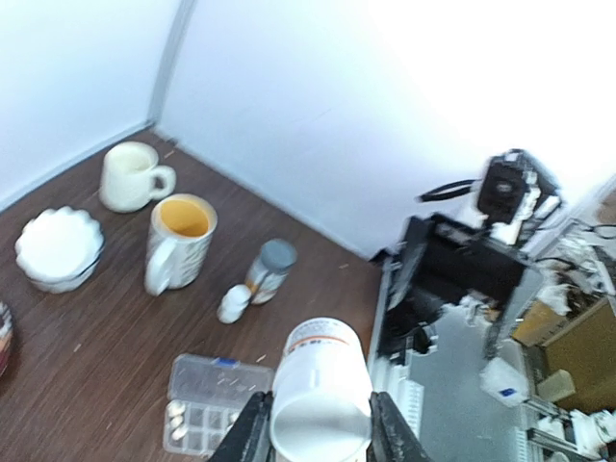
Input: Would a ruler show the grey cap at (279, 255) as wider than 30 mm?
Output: yes
